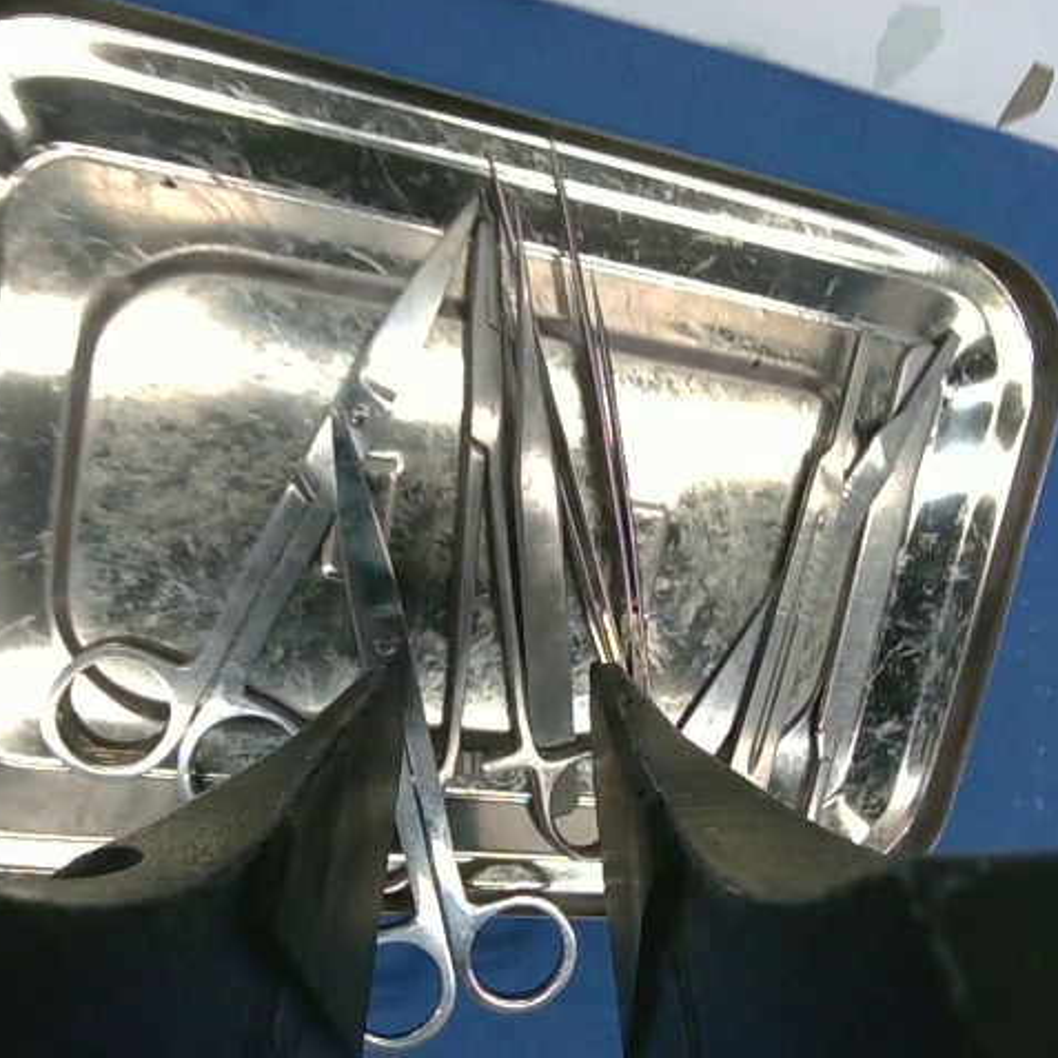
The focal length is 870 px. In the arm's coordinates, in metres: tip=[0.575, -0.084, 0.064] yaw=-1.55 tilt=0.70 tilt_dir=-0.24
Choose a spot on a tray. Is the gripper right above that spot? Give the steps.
Tray: pixel (136, 227)
Where the gripper would land: (466, 615)
Offset right in the picture ≈ -0.061 m
Offset up in the picture ≈ 0.077 m
Picture right, in the arm's axes = (cos(yaw), sin(yaw)) = (cos(-1.55), sin(-1.55)) = (0.021, -1.000)
Picture up, in the arm's axes = (-sin(yaw), cos(yaw)) = (1.000, 0.021)
Move = offset right × picture right + offset up × picture up = -0.061 × (0.021, -1.000) + 0.077 × (1.000, 0.021) = (0.076, 0.063) m
Goal = tip + move = (0.575, -0.084) + (0.076, 0.063) = (0.651, -0.021) m
Length of the move = √(0.076² + 0.063²) = 0.099 m
Lined up (within 0.02 m)? 0.099 ≥ 0.02, so no
